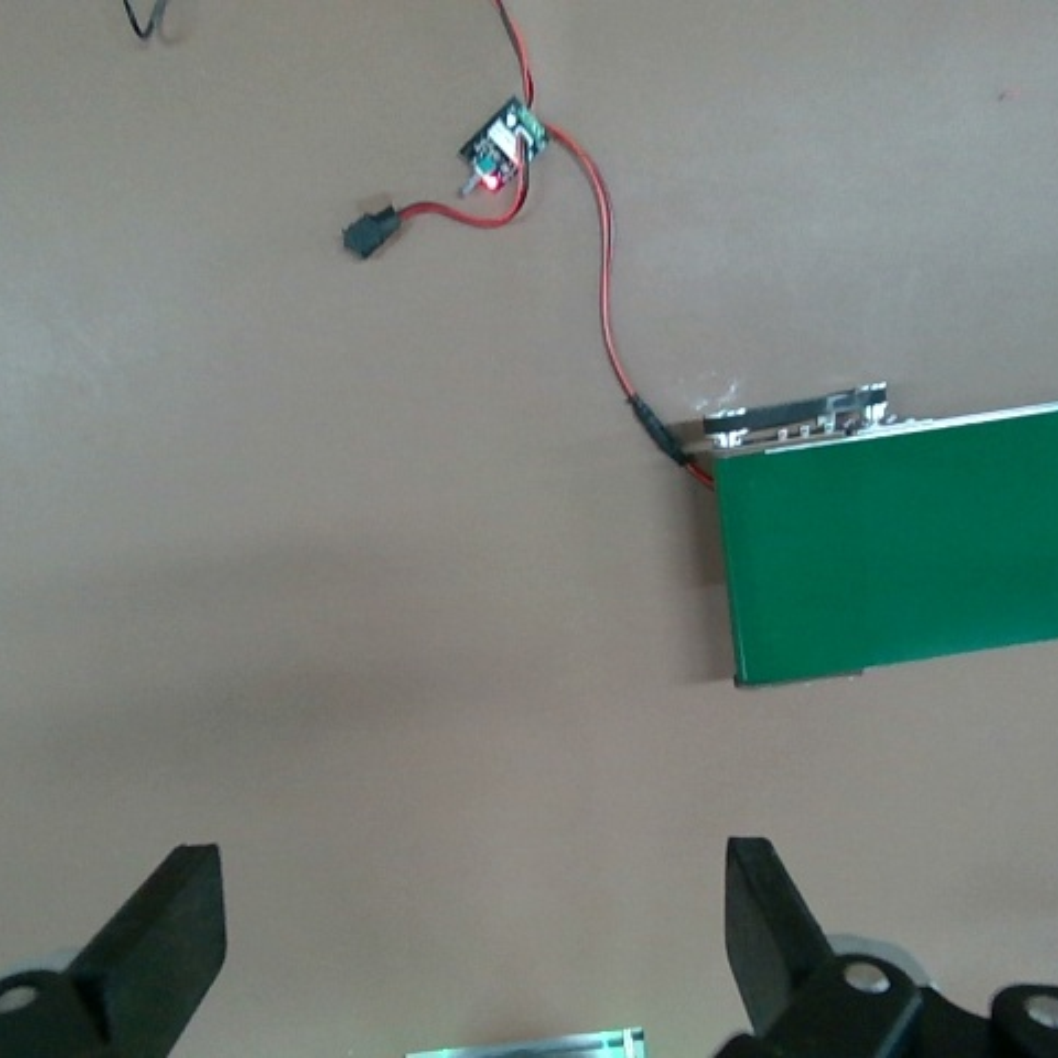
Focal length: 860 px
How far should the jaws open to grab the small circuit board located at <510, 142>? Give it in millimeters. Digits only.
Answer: 34
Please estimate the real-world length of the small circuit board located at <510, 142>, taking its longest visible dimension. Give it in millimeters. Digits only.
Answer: 60
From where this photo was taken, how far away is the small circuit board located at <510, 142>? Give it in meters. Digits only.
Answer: 0.541
